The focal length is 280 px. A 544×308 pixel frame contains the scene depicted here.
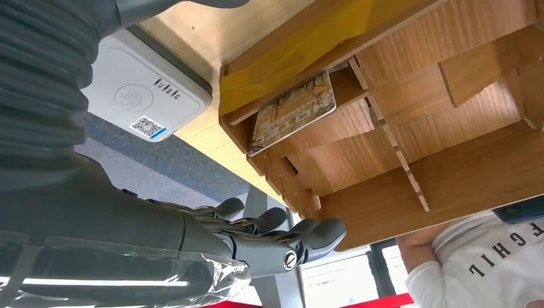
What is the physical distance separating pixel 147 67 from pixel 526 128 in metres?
0.29

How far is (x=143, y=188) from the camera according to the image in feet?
5.92

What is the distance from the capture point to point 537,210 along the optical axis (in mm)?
294

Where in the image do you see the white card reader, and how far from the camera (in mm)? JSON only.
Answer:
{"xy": [144, 90], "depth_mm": 212}

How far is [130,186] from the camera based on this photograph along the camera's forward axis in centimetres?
176.9

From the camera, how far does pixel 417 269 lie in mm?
746

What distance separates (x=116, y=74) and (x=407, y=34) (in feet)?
0.66

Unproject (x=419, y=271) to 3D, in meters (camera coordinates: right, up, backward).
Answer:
(0.403, -0.309, -0.741)

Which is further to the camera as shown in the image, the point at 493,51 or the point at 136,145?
the point at 136,145

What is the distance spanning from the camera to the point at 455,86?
7.62 inches

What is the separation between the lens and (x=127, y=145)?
1.46 meters

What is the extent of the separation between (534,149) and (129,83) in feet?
1.01

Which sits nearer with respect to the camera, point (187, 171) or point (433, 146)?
point (433, 146)

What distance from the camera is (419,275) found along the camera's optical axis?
2.423 feet

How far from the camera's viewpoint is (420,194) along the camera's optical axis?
8.54 inches

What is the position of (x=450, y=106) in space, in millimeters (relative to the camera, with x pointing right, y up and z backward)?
(136, 39, -208)

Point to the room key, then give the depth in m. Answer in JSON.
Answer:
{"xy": [294, 111], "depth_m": 0.153}

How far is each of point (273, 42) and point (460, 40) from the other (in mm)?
122
